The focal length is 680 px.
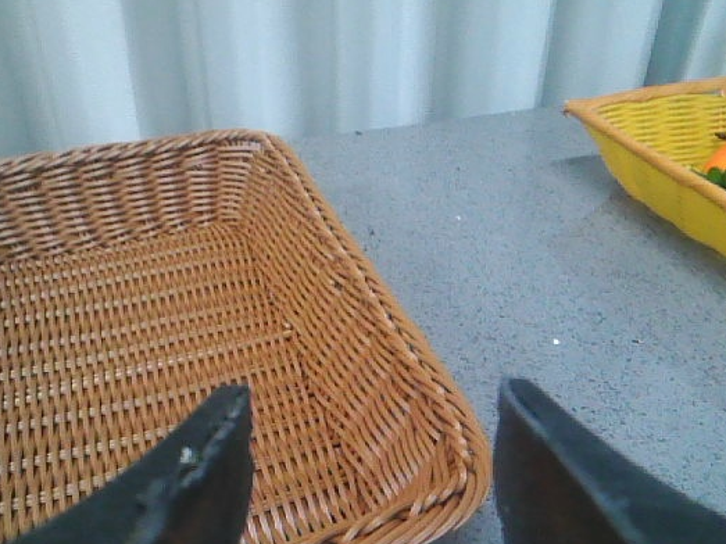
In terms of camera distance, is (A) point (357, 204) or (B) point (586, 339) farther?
(A) point (357, 204)

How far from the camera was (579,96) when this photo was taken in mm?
769

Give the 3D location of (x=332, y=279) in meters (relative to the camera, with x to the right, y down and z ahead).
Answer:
(-0.016, 0.004, 0.352)

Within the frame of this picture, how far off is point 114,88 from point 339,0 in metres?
0.213

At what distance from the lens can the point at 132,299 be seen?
40.1 centimetres

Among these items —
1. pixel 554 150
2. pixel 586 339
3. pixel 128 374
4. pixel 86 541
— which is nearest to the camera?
pixel 86 541

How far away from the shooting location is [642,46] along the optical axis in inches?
28.90

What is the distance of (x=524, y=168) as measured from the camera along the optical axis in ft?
1.943

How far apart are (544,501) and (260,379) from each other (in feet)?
0.884

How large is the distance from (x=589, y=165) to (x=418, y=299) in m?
0.257

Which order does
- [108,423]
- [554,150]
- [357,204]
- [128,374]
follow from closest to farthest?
[108,423]
[128,374]
[357,204]
[554,150]

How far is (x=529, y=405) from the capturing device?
9.6 centimetres

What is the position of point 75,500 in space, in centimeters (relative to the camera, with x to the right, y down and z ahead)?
(-11.8, 9.4, 28.5)

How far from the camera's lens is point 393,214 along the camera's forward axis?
20.52 inches

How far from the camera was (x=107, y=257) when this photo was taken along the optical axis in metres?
0.436

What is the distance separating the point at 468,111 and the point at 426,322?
0.380m

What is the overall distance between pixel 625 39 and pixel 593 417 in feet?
1.725

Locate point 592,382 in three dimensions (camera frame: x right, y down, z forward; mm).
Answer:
(124, 60, 370)

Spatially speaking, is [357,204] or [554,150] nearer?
[357,204]

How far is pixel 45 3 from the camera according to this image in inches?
21.64

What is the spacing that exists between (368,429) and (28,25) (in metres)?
0.467

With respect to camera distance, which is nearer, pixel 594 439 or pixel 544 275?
pixel 594 439

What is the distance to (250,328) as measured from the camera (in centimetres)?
38.3
